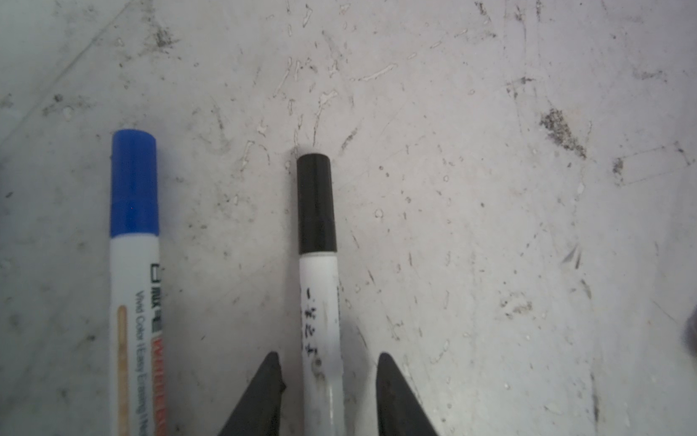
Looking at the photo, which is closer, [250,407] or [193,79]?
[250,407]

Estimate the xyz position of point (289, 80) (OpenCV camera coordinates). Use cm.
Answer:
(-2.6, -5.5, 12.0)

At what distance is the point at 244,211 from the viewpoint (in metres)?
0.107

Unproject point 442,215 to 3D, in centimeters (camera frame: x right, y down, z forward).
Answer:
(3.9, -0.1, 12.3)

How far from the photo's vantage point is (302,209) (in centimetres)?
10.2

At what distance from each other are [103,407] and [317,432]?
6.8 cm

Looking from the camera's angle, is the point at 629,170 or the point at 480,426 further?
the point at 629,170

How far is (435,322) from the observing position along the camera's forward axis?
0.374 ft

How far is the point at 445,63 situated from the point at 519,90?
0.128ft

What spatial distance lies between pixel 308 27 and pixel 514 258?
0.431 feet

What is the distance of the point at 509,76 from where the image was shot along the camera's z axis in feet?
0.471

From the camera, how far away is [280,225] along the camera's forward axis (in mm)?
108

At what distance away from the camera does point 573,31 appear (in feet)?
0.517

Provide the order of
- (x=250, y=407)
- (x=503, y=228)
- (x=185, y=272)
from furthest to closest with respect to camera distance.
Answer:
(x=503, y=228)
(x=185, y=272)
(x=250, y=407)

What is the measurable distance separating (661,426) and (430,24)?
0.619ft

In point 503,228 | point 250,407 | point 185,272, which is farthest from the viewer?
point 503,228

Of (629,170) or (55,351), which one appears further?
(629,170)

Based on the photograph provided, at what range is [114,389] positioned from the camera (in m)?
0.080

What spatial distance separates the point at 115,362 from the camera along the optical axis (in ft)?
0.264

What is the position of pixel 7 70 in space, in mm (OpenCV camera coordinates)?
(-129, -52, 98)

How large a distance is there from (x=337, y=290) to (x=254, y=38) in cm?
10.6

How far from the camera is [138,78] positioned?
10.7 centimetres

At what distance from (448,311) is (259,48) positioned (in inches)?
5.10
